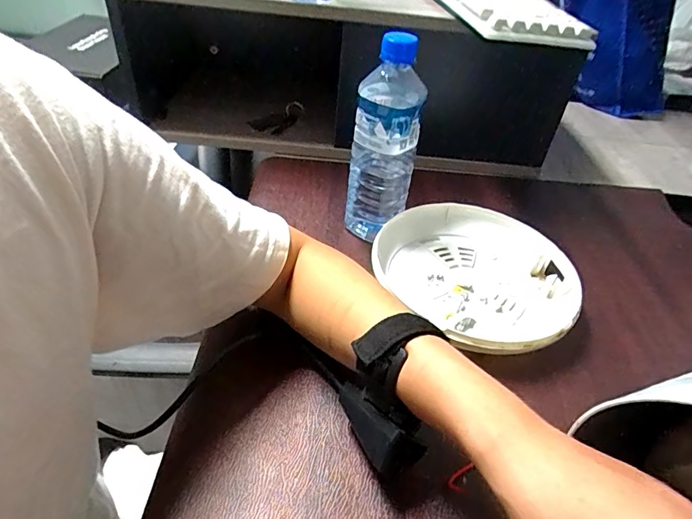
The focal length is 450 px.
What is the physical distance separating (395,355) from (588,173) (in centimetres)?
58.0

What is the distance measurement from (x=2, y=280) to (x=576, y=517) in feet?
0.896

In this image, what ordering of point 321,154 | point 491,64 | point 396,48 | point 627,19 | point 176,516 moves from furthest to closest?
point 627,19 > point 321,154 > point 491,64 > point 396,48 > point 176,516

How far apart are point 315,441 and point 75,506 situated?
0.159 m

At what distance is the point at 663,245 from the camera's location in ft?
1.923

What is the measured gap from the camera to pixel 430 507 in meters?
0.308

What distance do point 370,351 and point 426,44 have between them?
1.576ft

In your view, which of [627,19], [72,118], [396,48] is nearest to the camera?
[72,118]

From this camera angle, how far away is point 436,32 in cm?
57.2

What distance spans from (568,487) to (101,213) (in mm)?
276

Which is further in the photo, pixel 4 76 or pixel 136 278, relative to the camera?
pixel 136 278

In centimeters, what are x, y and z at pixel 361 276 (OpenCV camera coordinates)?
(1.2, 1.3, 35.1)

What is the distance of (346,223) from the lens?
0.549 m

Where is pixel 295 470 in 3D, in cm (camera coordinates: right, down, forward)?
(-3.6, 15.1, 32.1)

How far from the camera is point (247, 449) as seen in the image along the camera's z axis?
12.95 inches

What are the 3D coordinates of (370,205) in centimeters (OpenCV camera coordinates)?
(2.8, -6.2, 51.0)

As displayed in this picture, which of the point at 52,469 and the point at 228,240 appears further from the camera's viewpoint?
the point at 228,240

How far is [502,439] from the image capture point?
0.726 ft

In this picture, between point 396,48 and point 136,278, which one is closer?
point 136,278

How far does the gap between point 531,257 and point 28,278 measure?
45.5cm

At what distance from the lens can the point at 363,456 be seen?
0.333 metres

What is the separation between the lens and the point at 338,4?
54.3 centimetres

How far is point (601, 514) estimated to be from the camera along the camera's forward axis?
0.194m
